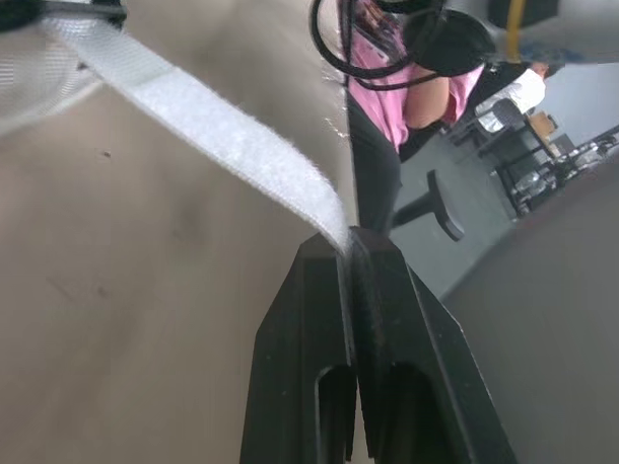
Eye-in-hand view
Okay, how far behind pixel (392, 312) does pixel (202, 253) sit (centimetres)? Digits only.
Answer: 8.5
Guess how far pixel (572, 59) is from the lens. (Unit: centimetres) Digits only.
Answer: 25.9
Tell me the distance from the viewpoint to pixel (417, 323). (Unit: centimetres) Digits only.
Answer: 6.3
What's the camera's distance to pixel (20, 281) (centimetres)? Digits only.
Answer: 10.2
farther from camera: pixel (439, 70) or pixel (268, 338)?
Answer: pixel (439, 70)
